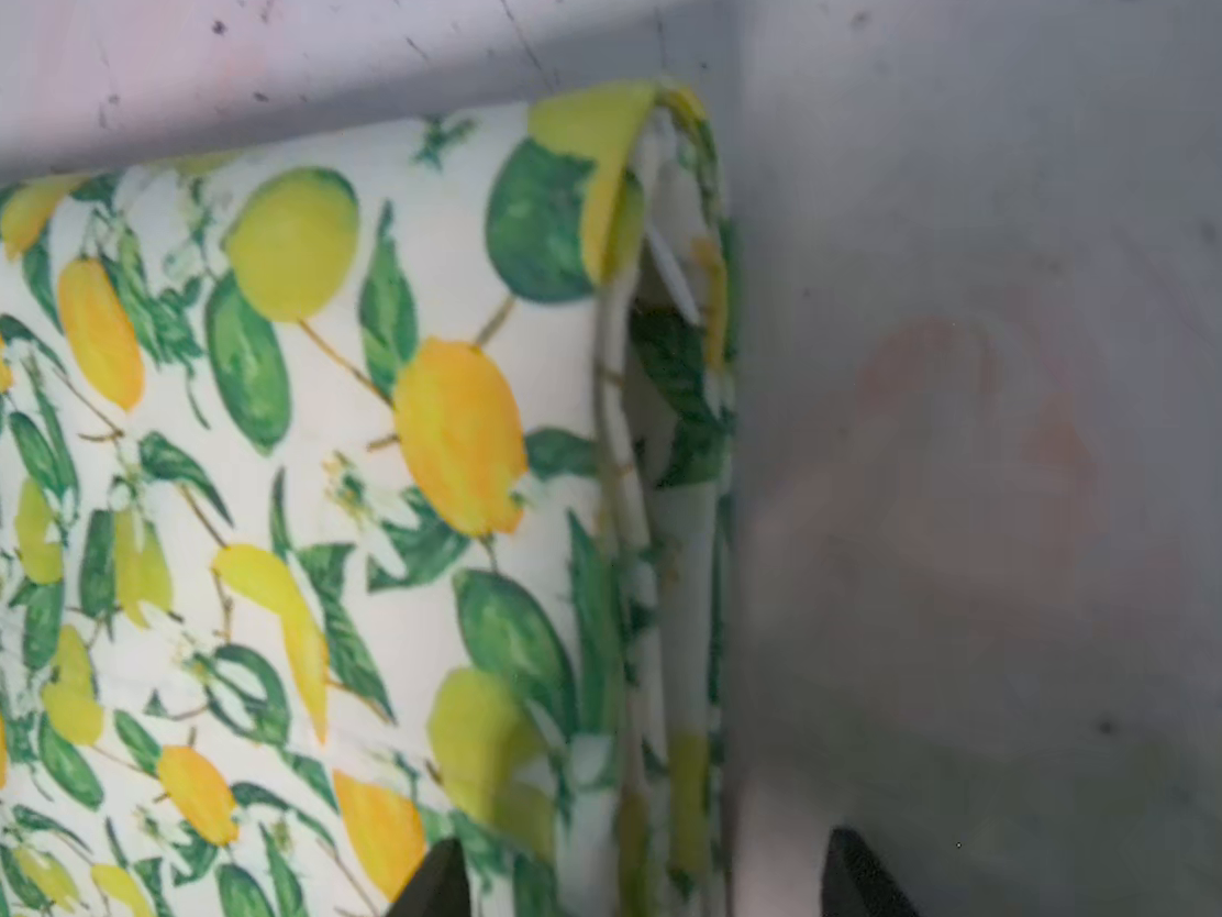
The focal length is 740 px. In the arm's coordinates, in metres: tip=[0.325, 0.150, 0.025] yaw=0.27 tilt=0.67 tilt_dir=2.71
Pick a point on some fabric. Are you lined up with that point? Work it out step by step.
Fabric: at (247, 449)
Where the gripper would land if lowered vertically: (629, 860)
Error right in the picture ≈ -0.058 m
Error up in the picture ≈ 0.047 m
Picture right, in the arm's axes = (cos(yaw), sin(yaw)) = (cos(0.27), sin(0.27)) = (0.964, 0.267)
Picture up, in the arm's axes = (-sin(yaw), cos(yaw)) = (-0.267, 0.964)
Move = error right * picture right + error up * picture up = -0.058 * (0.964, 0.267) + 0.047 * (-0.267, 0.964) = (-0.068, 0.030) m
Goal = tip + move = (0.325, 0.150) + (-0.068, 0.030) = (0.257, 0.180) m
Length of the move = sqrt((-0.068)^2 + 0.030^2) = 0.074 m
Lined up (within 0.02 m)? 0.074 >= 0.02, so no
